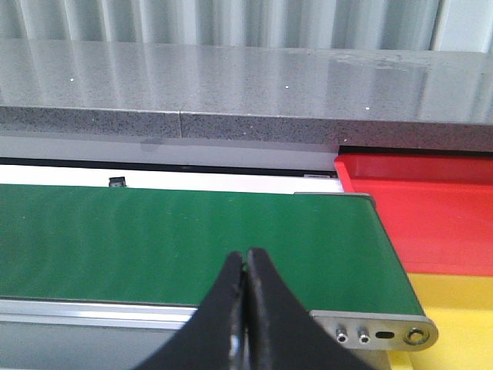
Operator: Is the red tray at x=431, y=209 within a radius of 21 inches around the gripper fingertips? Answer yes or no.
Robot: yes
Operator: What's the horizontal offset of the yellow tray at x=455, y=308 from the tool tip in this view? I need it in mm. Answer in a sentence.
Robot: The left/right gap between the gripper fingers and the yellow tray at x=455, y=308 measures 179 millimeters right.
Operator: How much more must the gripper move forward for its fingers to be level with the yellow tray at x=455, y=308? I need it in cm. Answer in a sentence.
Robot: The gripper's remaining advance to be level with the yellow tray at x=455, y=308 is 17.4 centimeters.
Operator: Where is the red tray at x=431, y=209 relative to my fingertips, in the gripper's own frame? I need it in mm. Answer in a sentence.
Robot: Measured from the fingertips in the gripper's own frame, the red tray at x=431, y=209 lies 229 millimeters right, 136 millimeters down and 337 millimeters forward.
